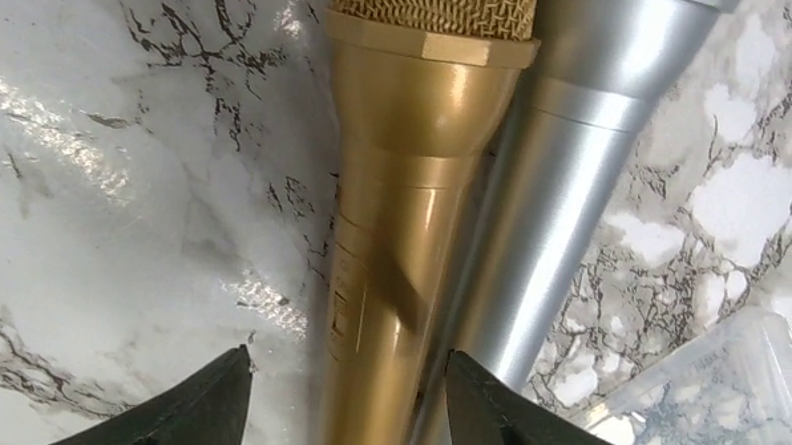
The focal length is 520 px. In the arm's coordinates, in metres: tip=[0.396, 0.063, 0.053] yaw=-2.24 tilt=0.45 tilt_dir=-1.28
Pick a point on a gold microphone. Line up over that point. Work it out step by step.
Gold microphone: pixel (392, 302)
Spot straight below the gripper: (342, 347)
Error right in the picture ~ 0.013 m
Error up in the picture ~ 0.018 m
Picture right, in the arm's axes = (cos(yaw), sin(yaw)) = (cos(-2.24), sin(-2.24)) = (-0.620, -0.784)
Picture up, in the arm's axes = (-sin(yaw), cos(yaw)) = (0.784, -0.620)
Move = error right * picture right + error up * picture up = 0.013 * (-0.620, -0.784) + 0.018 * (0.784, -0.620) = (0.006, -0.021) m
Goal = tip + move = (0.396, 0.063) + (0.006, -0.021) = (0.402, 0.042) m
Length of the move = sqrt(0.006**2 + (-0.021)**2) = 0.022 m
Lined up before moving (within 0.02 m)? 0.022 >= 0.02, so no
